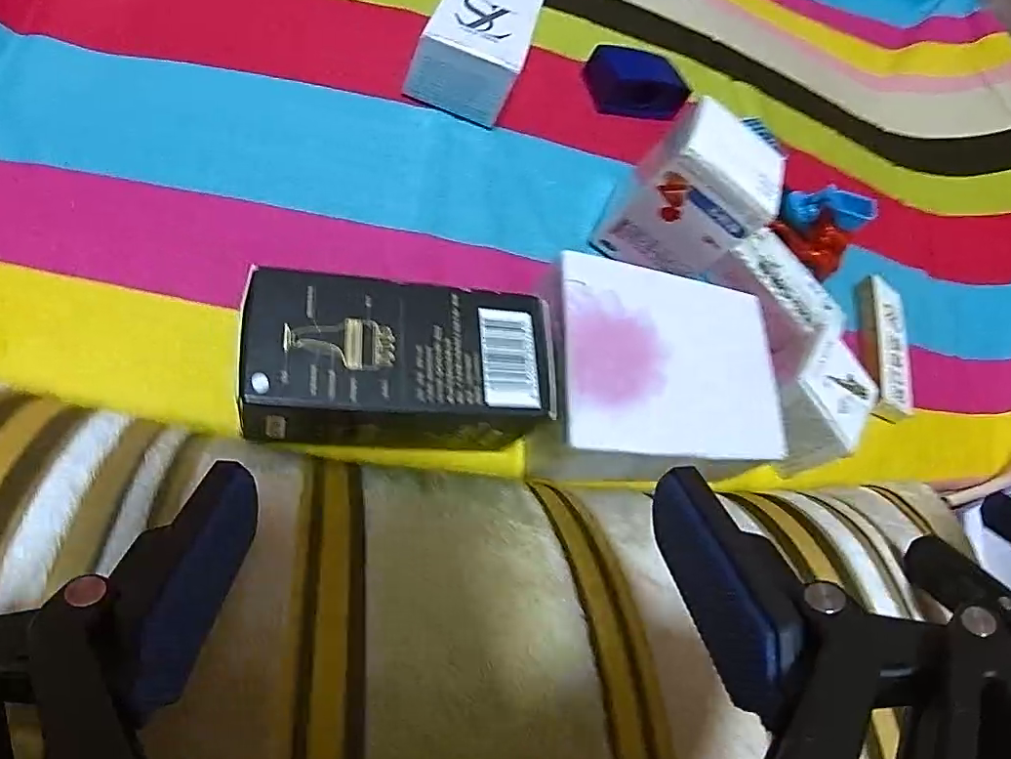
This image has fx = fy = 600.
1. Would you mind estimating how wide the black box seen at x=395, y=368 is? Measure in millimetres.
44 millimetres.
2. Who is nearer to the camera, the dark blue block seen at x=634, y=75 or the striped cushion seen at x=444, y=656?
The striped cushion.
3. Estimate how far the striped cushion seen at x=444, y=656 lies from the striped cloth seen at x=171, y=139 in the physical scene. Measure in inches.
7.6 inches.
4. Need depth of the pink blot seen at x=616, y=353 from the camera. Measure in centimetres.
17.8 centimetres.
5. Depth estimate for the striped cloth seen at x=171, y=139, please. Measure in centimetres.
20.2 centimetres.
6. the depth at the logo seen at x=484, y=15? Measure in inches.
9.0 inches.
